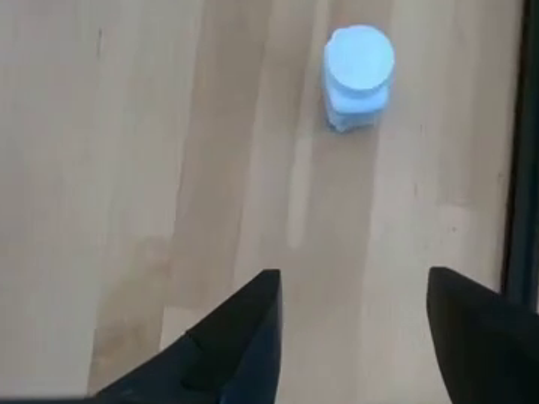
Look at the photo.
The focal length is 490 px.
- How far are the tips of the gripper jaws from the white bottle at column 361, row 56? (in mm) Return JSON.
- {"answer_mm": 204}
